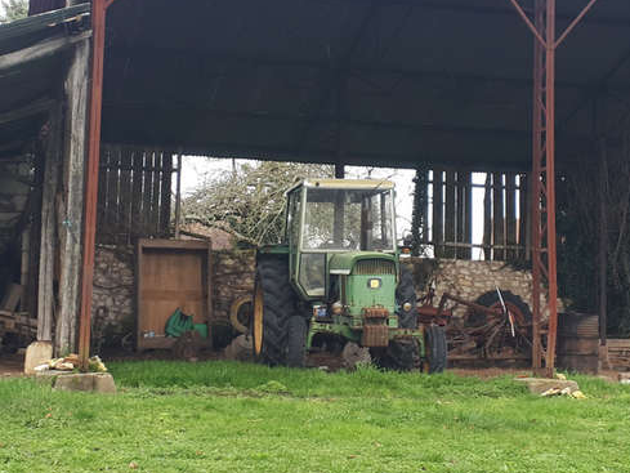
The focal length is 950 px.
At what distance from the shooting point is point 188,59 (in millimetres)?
14993

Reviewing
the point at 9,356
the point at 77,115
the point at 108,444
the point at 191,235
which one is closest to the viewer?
the point at 108,444

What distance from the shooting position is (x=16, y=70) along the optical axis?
10.5m

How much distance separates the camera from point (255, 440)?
23.1 ft

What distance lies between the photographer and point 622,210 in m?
17.3

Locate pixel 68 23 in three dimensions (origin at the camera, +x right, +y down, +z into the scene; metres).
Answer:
(-2.67, -2.31, 10.32)

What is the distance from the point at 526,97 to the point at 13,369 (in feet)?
32.1

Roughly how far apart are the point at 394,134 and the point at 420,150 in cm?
68

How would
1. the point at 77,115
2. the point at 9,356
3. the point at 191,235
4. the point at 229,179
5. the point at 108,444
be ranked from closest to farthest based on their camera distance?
the point at 108,444, the point at 77,115, the point at 9,356, the point at 191,235, the point at 229,179

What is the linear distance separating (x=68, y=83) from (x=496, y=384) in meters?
5.64

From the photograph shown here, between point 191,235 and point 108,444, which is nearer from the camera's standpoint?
point 108,444

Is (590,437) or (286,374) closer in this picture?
(590,437)

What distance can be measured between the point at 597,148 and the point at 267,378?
385 inches

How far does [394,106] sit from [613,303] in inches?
214

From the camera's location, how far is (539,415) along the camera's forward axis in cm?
866

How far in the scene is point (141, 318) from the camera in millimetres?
13473

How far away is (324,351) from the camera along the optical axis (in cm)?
1300

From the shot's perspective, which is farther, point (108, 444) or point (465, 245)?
point (465, 245)

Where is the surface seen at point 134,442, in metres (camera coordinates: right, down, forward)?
(-1.27, 1.45, 6.84)

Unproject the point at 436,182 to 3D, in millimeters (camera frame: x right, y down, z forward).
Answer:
(2247, -1009, 17611)

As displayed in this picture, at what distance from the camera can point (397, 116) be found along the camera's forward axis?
1662 centimetres

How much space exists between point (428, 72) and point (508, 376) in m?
6.39

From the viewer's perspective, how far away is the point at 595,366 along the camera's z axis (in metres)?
14.5
